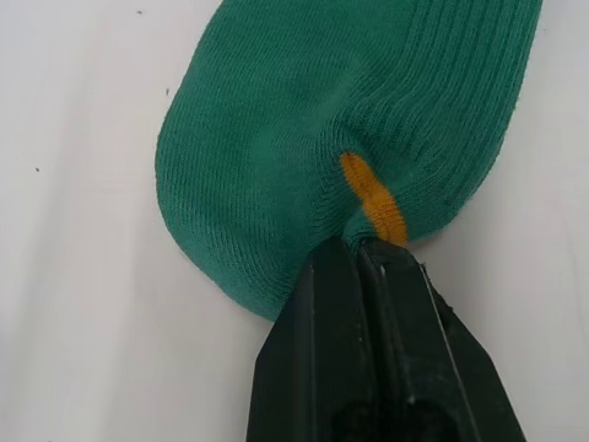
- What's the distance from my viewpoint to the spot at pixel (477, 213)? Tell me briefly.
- The spot at pixel (477, 213) sits about 103 mm away.
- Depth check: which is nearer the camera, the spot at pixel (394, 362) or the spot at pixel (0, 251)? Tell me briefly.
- Pretty sure it's the spot at pixel (394, 362).
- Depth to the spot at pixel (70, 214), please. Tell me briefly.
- Roughly 138 mm.
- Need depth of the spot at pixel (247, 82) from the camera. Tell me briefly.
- The depth is 111 mm.
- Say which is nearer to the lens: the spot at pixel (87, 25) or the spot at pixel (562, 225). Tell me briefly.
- Pretty sure it's the spot at pixel (562, 225).
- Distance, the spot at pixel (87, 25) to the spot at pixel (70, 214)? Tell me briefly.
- Just about 60 mm.
